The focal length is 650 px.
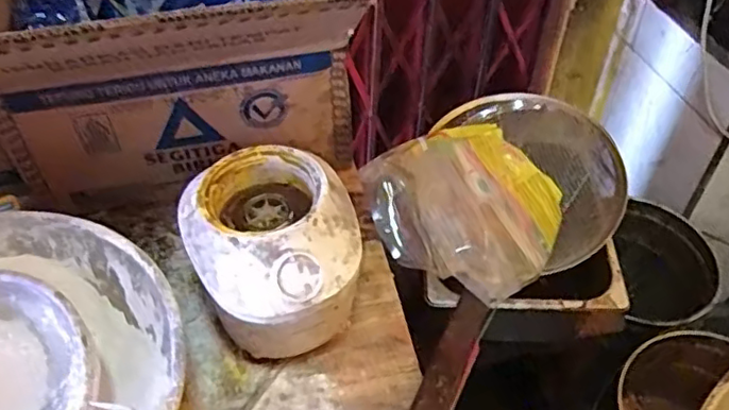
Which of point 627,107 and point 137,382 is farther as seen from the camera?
point 627,107

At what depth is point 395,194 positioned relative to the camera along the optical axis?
0.878 meters

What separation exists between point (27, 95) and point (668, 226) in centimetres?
111.0

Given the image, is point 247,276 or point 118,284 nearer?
point 247,276

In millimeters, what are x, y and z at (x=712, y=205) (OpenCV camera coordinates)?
(643, 1, 1194)

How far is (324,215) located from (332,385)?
0.606 feet

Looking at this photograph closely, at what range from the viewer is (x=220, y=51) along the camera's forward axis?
64.2 centimetres

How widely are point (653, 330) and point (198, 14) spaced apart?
0.930 meters

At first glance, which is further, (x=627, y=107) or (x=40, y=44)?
(x=627, y=107)

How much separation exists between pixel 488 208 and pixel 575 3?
65.6 centimetres

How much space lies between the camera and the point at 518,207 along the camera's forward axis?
2.783 feet

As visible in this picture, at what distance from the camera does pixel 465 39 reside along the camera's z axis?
1.328 meters

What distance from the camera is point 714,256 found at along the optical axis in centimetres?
122.6

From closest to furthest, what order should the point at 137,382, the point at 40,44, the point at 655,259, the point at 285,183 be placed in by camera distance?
the point at 40,44
the point at 137,382
the point at 285,183
the point at 655,259

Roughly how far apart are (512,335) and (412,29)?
655 mm

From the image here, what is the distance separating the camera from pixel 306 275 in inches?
22.05

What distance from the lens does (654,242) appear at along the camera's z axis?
126.5cm

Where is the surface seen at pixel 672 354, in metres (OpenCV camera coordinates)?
(0.542, 0.263, 1.138)

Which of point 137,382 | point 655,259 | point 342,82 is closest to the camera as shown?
point 137,382

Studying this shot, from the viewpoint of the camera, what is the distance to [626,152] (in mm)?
1314

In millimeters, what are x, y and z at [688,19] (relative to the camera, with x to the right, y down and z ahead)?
(603, -345, 1203)

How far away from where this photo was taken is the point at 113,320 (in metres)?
0.650

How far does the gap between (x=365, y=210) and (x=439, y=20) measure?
0.619 meters
